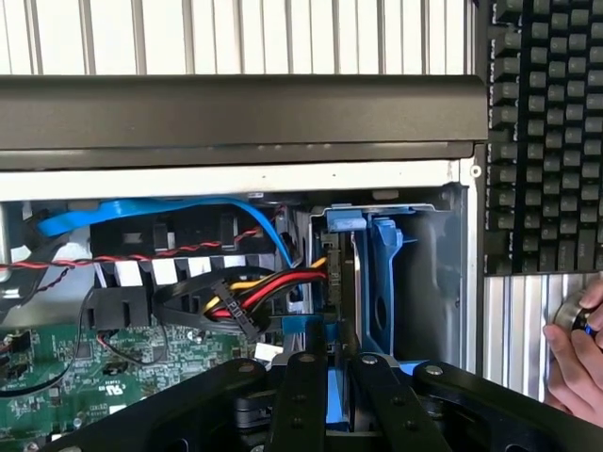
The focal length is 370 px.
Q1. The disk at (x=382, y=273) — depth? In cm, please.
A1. Looks like 20.5 cm.

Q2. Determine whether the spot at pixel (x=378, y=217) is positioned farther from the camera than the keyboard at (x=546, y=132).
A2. No

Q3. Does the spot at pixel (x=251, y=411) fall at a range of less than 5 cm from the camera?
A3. No

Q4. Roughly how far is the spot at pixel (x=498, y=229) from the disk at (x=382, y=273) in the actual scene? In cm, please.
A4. Around 15.9 cm.

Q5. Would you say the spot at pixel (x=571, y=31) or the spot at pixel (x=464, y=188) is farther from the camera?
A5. The spot at pixel (x=571, y=31) is farther.

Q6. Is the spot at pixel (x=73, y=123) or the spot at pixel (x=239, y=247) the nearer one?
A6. The spot at pixel (x=73, y=123), by the look of it.

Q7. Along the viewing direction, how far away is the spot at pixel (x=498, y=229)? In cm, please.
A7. Estimated at 30.7 cm.

